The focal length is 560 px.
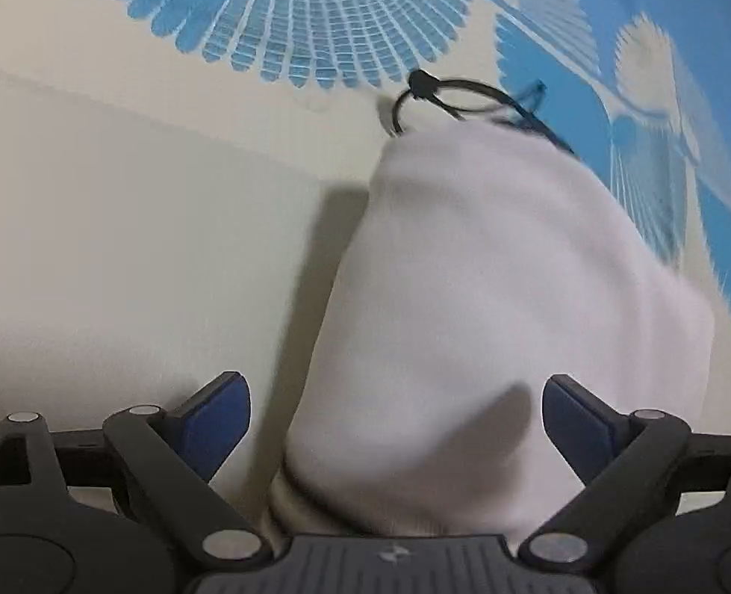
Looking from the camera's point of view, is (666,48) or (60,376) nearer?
(60,376)

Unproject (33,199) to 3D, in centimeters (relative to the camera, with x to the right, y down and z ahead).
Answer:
(-12.4, -3.3, 17.8)

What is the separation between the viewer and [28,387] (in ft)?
0.56

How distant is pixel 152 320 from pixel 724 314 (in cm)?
51.4

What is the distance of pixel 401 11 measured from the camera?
304 mm

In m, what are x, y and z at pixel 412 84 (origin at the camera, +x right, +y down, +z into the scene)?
(0.025, -0.117, 0.291)

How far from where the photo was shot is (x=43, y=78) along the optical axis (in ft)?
0.60

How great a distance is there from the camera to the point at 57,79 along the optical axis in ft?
0.62

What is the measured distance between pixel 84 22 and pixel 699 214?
1.746ft

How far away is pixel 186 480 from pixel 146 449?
13 mm

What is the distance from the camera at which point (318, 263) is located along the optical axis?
9.55 inches

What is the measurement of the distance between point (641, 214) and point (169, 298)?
1.190 ft

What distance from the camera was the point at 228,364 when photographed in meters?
0.21

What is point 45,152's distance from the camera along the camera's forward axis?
0.18 meters

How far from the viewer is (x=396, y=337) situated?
0.18 metres

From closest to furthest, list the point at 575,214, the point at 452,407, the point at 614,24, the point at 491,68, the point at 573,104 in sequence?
the point at 452,407
the point at 575,214
the point at 491,68
the point at 573,104
the point at 614,24

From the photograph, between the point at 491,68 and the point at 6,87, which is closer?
the point at 6,87
